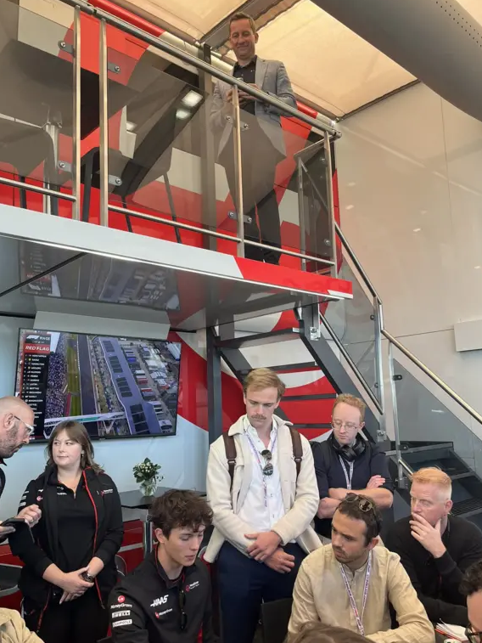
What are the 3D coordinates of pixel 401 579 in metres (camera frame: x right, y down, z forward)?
(0.67, 1.07, 2.23)

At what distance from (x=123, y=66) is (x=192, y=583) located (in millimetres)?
2448

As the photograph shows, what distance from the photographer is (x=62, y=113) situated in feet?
8.38

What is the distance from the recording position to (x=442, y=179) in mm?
6144

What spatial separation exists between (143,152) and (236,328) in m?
2.43

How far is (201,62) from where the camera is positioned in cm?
304

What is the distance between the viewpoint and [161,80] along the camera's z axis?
298cm

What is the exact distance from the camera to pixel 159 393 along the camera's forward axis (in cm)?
471

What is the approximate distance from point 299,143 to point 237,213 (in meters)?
0.84

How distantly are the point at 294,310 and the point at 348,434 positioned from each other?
134 centimetres

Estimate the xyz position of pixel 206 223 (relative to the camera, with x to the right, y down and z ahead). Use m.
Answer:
(-0.20, -0.56, 3.15)

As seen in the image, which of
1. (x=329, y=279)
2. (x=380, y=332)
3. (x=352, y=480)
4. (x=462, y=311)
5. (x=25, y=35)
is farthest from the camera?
(x=462, y=311)

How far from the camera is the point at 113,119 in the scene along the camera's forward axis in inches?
107

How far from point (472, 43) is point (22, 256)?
12.5 ft

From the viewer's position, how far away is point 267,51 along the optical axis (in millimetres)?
6100

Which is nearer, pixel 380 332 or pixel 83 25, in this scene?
pixel 83 25

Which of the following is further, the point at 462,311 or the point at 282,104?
the point at 462,311

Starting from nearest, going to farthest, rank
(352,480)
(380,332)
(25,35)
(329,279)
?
(25,35)
(352,480)
(329,279)
(380,332)

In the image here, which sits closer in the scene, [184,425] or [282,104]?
[282,104]

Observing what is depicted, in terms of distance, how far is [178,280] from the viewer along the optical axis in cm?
317

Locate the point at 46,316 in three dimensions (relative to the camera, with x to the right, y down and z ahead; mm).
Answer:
(-1424, -37, 3989)

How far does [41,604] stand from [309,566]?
4.16 ft

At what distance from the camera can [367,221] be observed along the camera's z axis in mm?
6946
